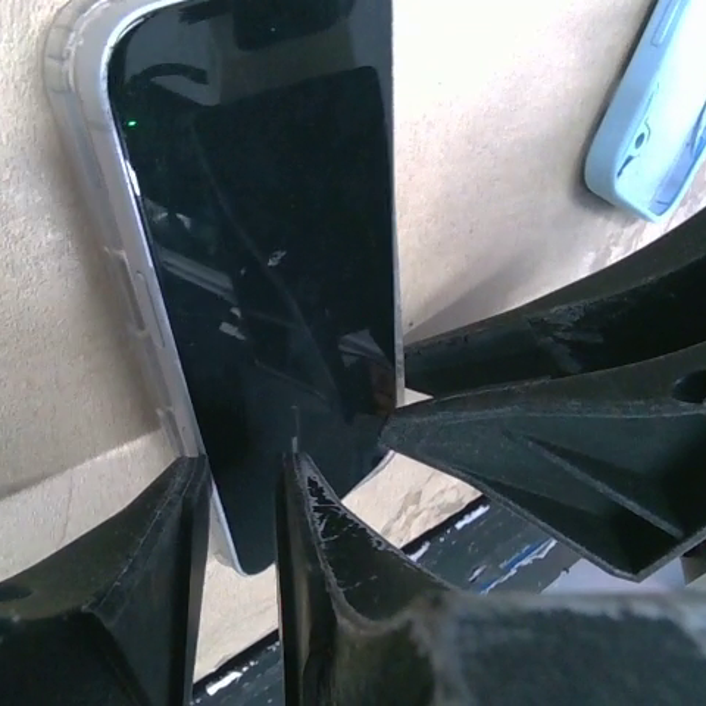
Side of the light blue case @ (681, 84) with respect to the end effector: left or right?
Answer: right
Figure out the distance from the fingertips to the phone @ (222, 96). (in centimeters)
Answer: 8.0
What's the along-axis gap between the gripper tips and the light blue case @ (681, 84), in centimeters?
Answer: 15.9
